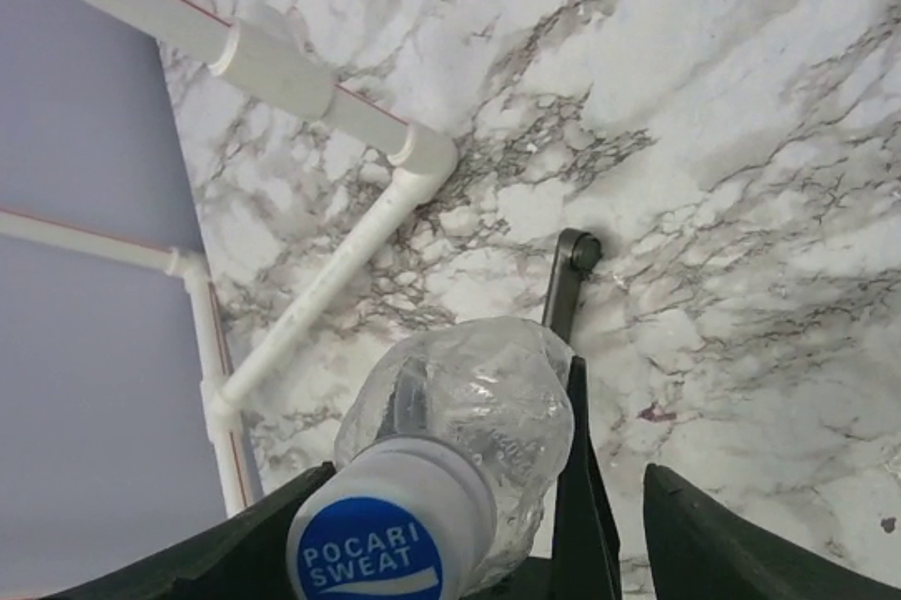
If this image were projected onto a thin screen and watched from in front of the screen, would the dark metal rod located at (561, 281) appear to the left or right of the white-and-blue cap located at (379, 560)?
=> Right.
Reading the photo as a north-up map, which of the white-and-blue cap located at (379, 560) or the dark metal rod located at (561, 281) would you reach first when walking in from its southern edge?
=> The white-and-blue cap.
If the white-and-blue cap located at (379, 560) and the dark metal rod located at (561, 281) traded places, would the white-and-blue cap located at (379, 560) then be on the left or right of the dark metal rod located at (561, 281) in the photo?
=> Right.
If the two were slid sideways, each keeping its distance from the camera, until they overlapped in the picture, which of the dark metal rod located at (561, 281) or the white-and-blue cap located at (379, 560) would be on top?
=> The white-and-blue cap.
